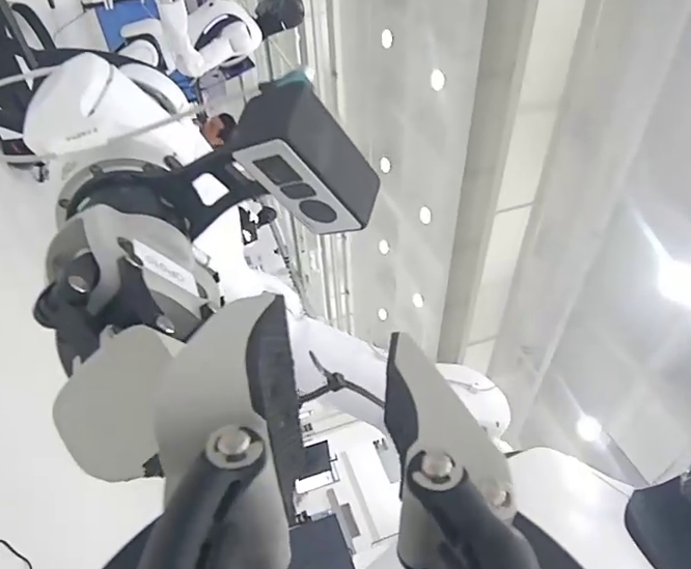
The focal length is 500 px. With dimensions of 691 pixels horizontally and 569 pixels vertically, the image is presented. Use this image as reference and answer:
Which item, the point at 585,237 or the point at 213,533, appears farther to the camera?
the point at 585,237

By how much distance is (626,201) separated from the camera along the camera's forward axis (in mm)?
3917

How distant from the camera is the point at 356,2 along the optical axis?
18.588ft

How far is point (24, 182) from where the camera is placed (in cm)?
265.1

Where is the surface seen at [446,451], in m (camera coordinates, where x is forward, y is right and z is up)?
(0.090, 0.019, -0.031)

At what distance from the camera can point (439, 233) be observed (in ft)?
19.717

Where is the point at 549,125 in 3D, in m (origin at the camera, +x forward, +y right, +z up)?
(4.691, 1.858, 1.441)

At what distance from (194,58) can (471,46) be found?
3.251 m

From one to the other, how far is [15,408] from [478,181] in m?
4.640

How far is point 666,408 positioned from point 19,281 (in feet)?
14.958

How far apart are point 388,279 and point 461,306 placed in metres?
1.333

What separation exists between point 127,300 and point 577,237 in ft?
15.856

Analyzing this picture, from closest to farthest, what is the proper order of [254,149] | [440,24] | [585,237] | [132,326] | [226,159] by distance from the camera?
[132,326] < [254,149] < [226,159] < [585,237] < [440,24]

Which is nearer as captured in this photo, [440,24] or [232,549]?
[232,549]

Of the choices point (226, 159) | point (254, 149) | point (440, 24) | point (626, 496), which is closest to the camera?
point (254, 149)

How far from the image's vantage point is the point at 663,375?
387.9 centimetres

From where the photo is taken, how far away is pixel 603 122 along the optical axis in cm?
405.8

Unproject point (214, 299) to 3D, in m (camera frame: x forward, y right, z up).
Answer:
(0.241, -0.063, -0.007)

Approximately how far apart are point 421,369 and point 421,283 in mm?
6553

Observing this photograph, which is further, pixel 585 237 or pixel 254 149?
pixel 585 237

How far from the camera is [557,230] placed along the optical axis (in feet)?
15.489

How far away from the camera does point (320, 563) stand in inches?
193.49

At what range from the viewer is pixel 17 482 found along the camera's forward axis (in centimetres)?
168.2
